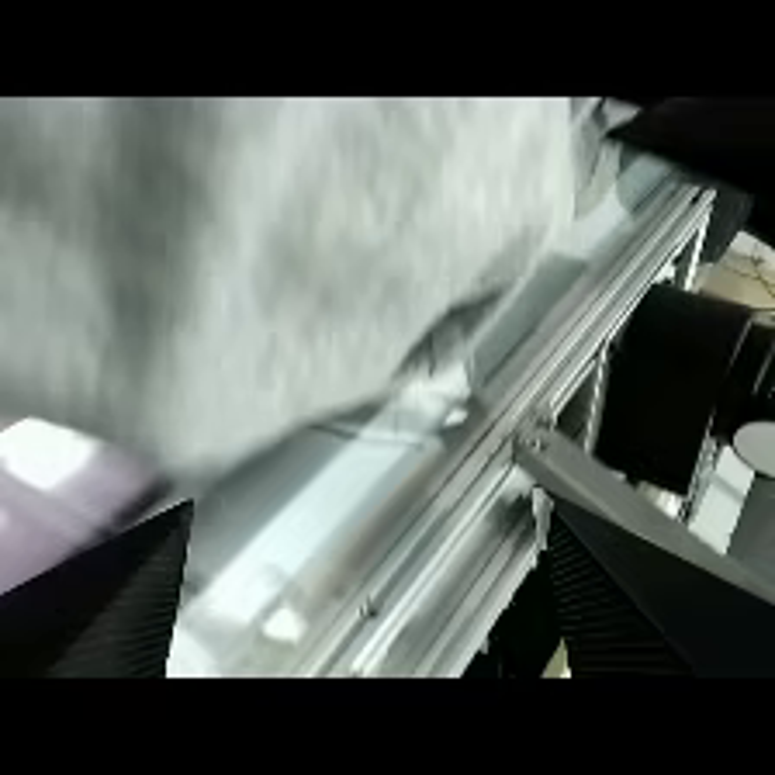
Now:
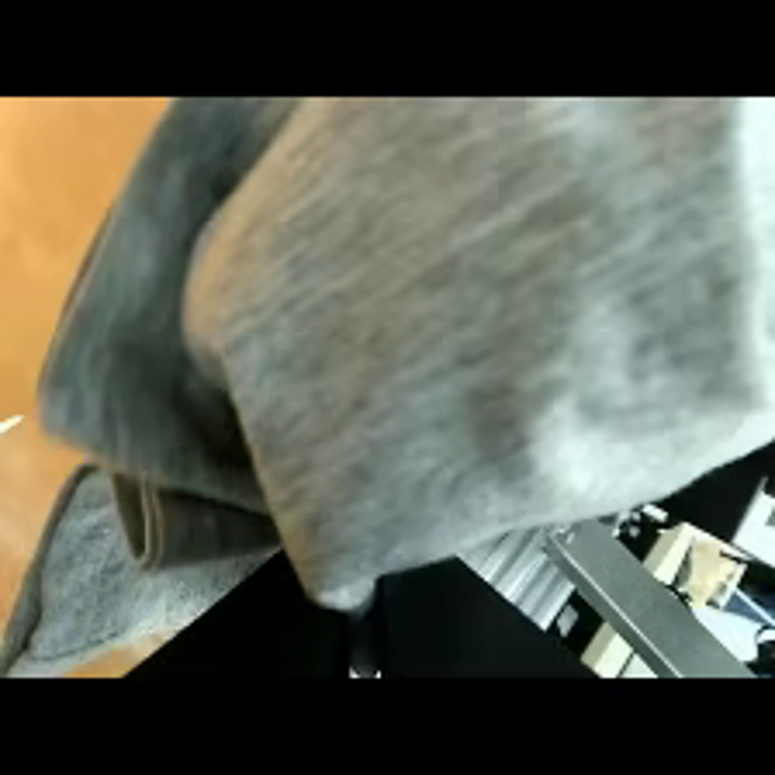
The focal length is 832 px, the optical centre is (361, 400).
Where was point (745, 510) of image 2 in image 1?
[699, 451]
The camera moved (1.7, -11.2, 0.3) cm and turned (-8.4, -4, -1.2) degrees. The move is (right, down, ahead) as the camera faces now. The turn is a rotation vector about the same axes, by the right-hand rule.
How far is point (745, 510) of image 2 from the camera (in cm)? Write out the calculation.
Same point in image 1: (699, 451)
Lens distortion: small
With the camera's turn undone = (699, 451) rotated by (8.4, 4, 1.2) degrees = (769, 336)
Parallax in y = 336 - 510 = -174 px
Pixels from centre = 336 - 400 = -64 px
Depth = (focal length * move down - pixels from centre * move ahead) / parallax = (832 * (-11.2) - (-64) * 0.3) / (-174) = (-9318.4 - (-19.2)) / (-174) = -9299.2 / (-174) = 53.4 cm
